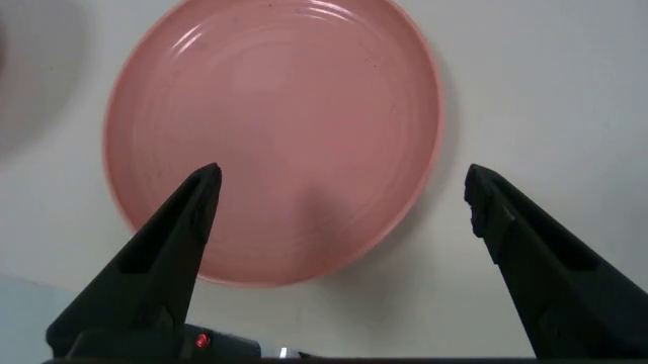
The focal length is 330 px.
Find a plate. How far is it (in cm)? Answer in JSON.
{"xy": [281, 89], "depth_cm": 18.6}
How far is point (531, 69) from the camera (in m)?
0.166
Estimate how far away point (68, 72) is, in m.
0.210
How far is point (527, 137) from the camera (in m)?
0.158
